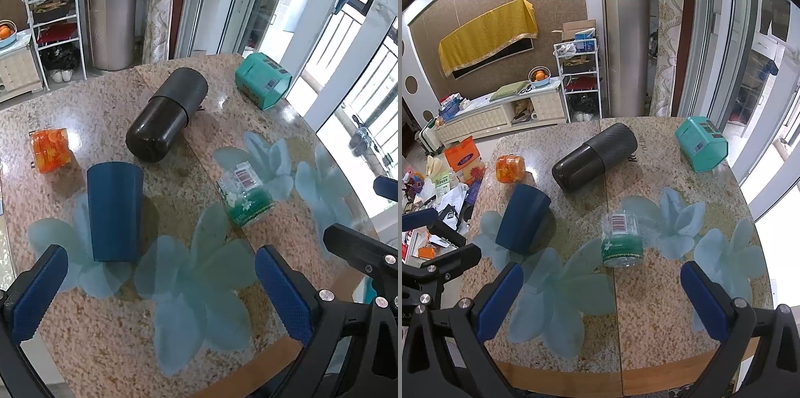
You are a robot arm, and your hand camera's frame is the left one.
Operator: Camera-to-granite table located at (110, 336) range (mm)? Answer in a sentence.
Robot: Relative to the camera, the granite table located at (110, 336) sits at a depth of 235 millimetres.
Operator: Is the width of the black cylinder located at (166, 121) above 100 millimetres? Yes or no?
Robot: no
Operator: I'd like the distance from the camera to the dark blue cup located at (114, 211). Measure in mm. Answer in a sentence.
Robot: The camera is separated from the dark blue cup located at (114, 211) by 254 millimetres.
